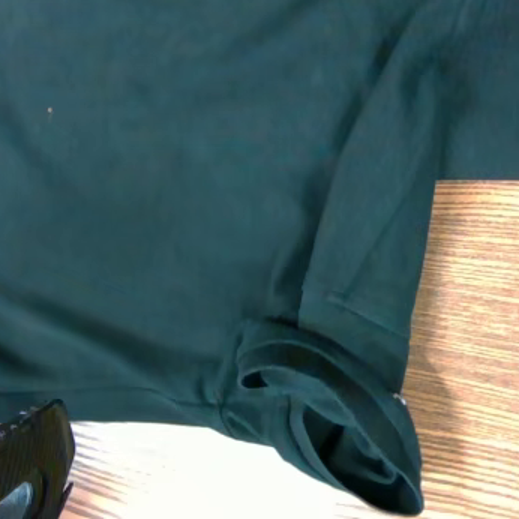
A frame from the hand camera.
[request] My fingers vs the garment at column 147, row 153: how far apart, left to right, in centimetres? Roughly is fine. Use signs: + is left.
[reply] 11
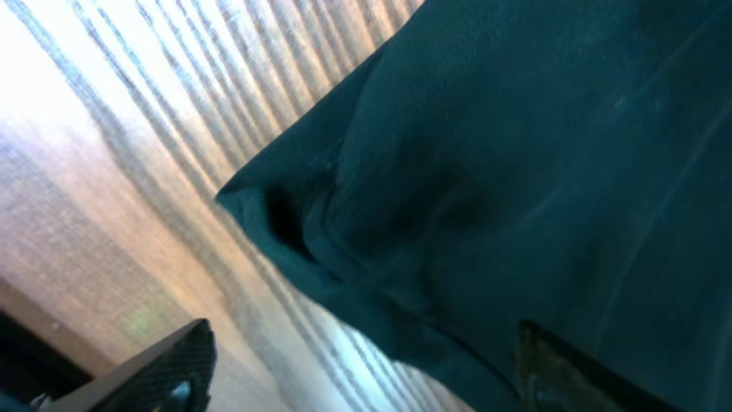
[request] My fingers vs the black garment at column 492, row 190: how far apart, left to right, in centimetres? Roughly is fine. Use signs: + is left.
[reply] -5
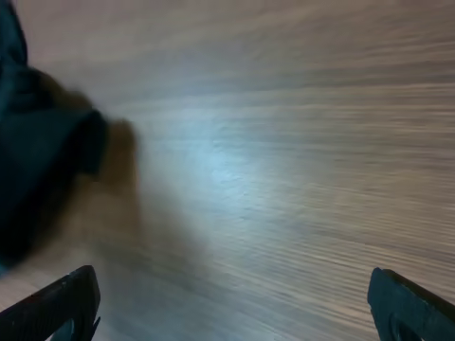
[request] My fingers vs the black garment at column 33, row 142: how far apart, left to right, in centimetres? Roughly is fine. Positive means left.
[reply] 22
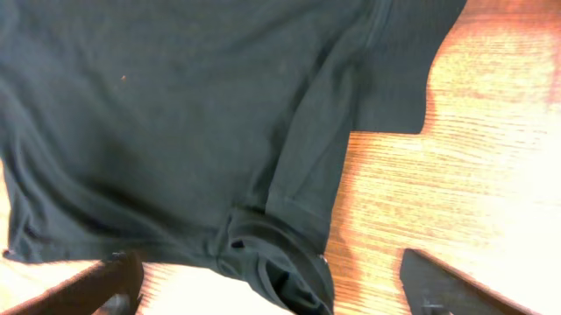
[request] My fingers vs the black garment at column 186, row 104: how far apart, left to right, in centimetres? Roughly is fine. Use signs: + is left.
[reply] 10
